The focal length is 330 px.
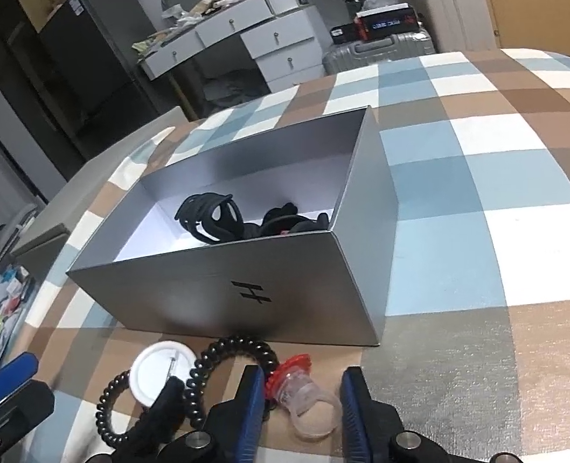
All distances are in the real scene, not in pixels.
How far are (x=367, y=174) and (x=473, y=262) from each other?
66mm

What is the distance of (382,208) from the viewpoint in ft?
0.49

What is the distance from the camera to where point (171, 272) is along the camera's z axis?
135 mm

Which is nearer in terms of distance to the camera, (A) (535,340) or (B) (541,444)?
(B) (541,444)

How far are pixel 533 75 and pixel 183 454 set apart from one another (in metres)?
0.44

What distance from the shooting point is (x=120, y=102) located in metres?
1.82

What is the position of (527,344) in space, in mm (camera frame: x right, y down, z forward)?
(94, 40, 98)

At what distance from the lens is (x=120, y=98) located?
1.80 meters

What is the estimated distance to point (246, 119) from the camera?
0.48 metres

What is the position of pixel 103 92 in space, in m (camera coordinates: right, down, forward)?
(-1.157, -0.946, 1.785)

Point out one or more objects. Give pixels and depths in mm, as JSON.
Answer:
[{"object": "grey open box", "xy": [242, 288], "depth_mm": 126}, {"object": "white round badge", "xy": [153, 374], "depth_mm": 157}, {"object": "checked worktop", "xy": [539, 218], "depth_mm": 138}]

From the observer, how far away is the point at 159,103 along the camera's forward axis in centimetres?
186.4

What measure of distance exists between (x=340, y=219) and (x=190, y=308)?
3.67 inches

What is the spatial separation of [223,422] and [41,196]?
11.326 ft

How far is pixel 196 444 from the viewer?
66 millimetres

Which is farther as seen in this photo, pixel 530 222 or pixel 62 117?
pixel 62 117

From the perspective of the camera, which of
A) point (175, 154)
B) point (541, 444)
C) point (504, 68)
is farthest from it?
point (175, 154)

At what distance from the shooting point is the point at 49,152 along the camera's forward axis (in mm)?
2271
